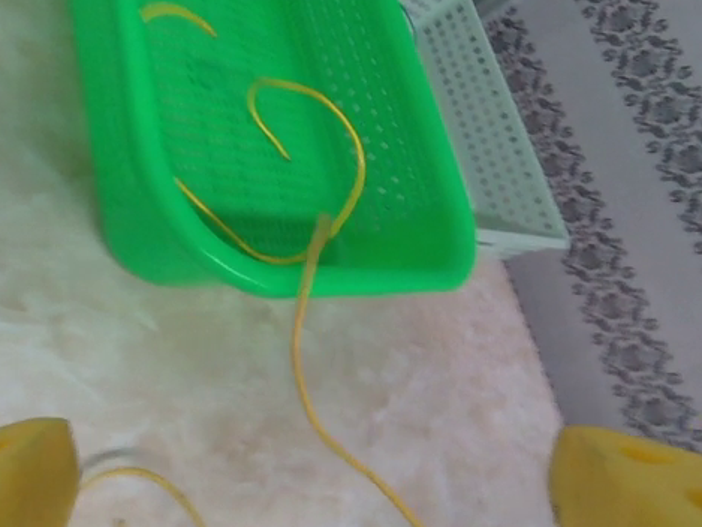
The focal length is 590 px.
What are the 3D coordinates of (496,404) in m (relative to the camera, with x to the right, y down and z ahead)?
(0.131, 0.128, 0.550)

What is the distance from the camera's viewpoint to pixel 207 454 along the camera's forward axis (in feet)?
1.000

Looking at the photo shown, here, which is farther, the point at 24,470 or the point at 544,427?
the point at 544,427

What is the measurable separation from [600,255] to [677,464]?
0.658 metres

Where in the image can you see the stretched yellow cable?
(298, 366)

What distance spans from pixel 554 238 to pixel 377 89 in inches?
10.74

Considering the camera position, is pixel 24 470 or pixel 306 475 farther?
pixel 306 475

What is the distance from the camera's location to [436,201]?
0.418 metres

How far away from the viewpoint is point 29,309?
259mm

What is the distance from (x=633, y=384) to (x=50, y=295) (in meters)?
0.616

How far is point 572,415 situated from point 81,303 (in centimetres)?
60.1

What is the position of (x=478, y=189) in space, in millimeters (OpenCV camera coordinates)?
(142, -84, 671)

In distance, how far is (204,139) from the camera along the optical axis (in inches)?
14.89

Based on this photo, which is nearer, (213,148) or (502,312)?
(213,148)

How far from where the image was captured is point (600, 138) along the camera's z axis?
691mm

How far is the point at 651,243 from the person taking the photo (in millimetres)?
660

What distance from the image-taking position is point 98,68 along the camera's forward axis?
28.3 cm

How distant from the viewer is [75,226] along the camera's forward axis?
0.956 feet
